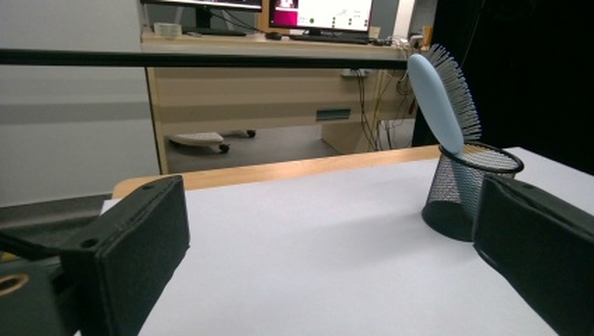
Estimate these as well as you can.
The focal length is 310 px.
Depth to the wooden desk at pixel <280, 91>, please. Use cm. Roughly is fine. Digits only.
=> 152
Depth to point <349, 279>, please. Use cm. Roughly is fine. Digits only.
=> 30
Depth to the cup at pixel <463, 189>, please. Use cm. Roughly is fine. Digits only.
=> 34
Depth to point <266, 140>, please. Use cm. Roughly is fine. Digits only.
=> 227
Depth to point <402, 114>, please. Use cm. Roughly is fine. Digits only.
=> 187
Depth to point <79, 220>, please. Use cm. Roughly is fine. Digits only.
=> 131
